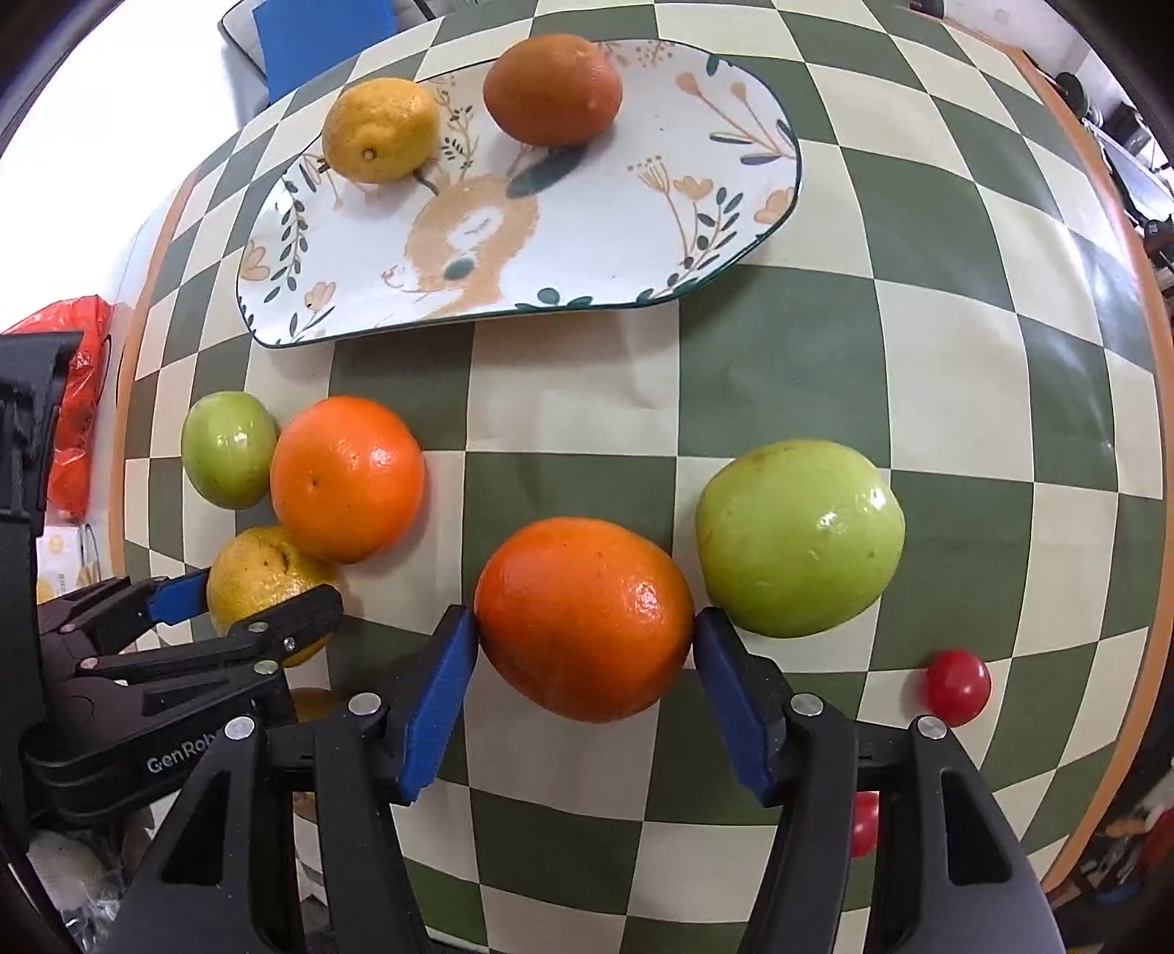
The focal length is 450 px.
- From the camera's view, which side of the lemon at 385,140 should I push, right or left, to slide it toward the tangerine at 585,610?
= left
- If the photo were rotated 180 degrees, which side of the tangerine at 585,610 would the round green apple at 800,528 be on, right or left?
= left
- Would rotating the camera to the left push the lemon further from the centre of view?
= no
- If you slide a sheet of paper down over the printed photo from its top edge, which of the lemon or the round green apple gets hidden first?
= the lemon
